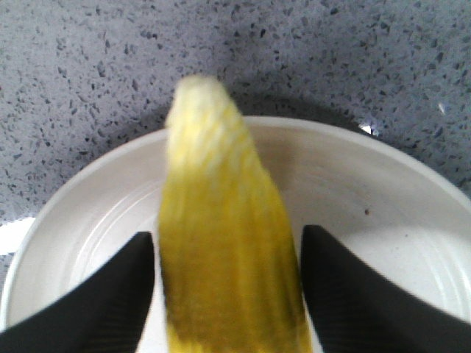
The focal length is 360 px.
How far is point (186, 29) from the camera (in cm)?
14.3
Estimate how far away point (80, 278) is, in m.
0.157
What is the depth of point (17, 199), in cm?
16.3
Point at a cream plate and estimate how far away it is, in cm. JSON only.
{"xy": [344, 182], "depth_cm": 13.4}
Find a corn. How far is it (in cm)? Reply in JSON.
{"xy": [229, 264], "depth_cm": 10.3}
